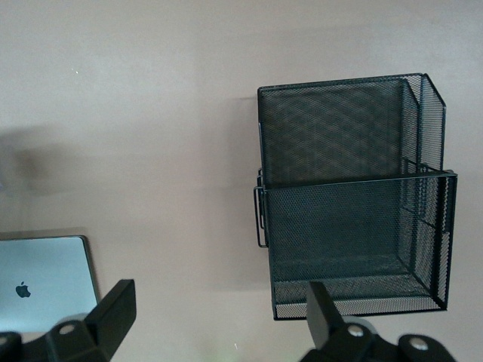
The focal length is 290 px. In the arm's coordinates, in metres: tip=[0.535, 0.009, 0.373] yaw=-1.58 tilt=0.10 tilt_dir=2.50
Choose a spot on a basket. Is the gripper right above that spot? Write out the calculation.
Basket: pixel (355, 196)
Where the gripper would land: (247, 174)
Offset right in the image ≈ 0.195 m
Offset up in the image ≈ -0.040 m
Image right, in the arm's axes = (cos(yaw), sin(yaw)) = (cos(-1.58), sin(-1.58)) = (-0.009, -1.000)
Image up, in the arm's axes = (-sin(yaw), cos(yaw)) = (1.000, -0.009)
Move = offset right · image right + offset up · image up = 0.195 · (-0.009, -1.000) + (-0.040) · (1.000, -0.009) = (-0.042, -0.195) m
New position = tip + move = (0.535, 0.009) + (-0.042, -0.195) = (0.493, -0.186) m
Distance to move = √((-0.042)² + (-0.195)²) = 0.199 m
Lined up (within 0.02 m)? 0.199 ≥ 0.02, so no
